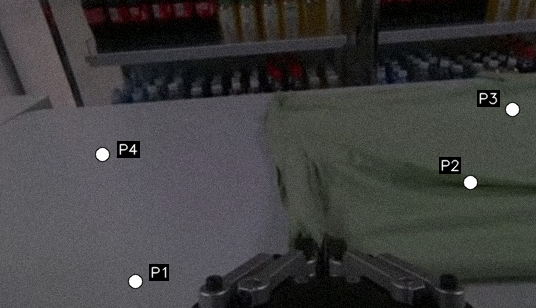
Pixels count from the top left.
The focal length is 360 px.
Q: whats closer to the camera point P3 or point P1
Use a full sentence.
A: In the depth comparison of point P3 and point P1, the closer one is point P1.
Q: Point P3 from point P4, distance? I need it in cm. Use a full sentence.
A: Measured point to point, point P3 and point P4 are 45.9 cm apart.
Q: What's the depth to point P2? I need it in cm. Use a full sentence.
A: The distance from the camera to point P2 is 27.6 cm.
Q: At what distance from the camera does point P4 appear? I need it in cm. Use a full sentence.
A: From where the picture was taken, point P4 is about 37.7 cm away.
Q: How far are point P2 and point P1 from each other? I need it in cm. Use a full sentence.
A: The vector from point P2 to point P1 has a length of 25.7 cm.
